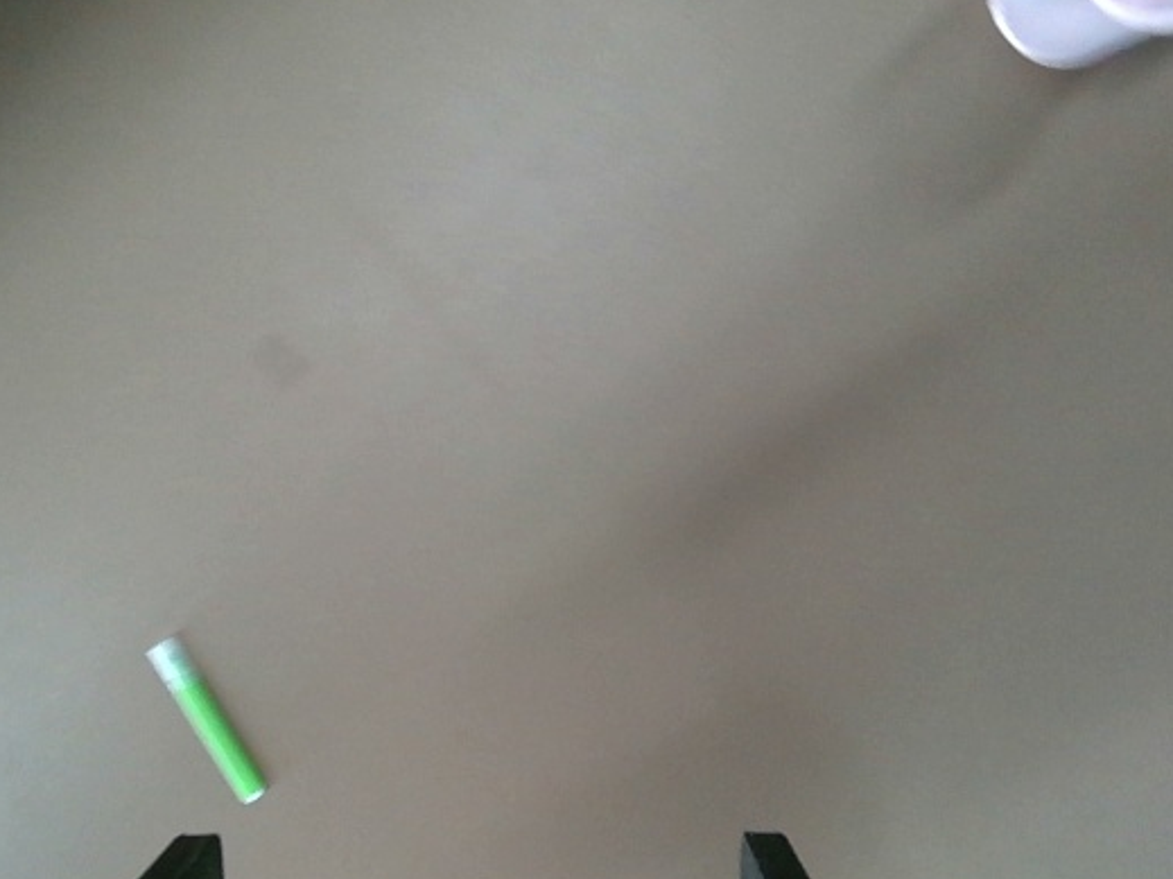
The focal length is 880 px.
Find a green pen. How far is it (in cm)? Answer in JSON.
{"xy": [168, 658], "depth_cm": 60.4}
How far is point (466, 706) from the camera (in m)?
0.594
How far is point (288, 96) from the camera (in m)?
0.491
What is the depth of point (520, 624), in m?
0.572
